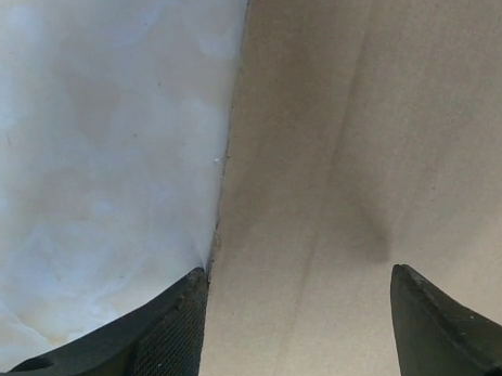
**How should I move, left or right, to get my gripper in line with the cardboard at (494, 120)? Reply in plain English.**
In this image, the cardboard at (494, 120) sits on the gripper's right.

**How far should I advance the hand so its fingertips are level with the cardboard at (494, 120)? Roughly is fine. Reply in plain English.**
The cardboard at (494, 120) lies ahead of the gripper tips, along the gripper axis, by 3 cm.

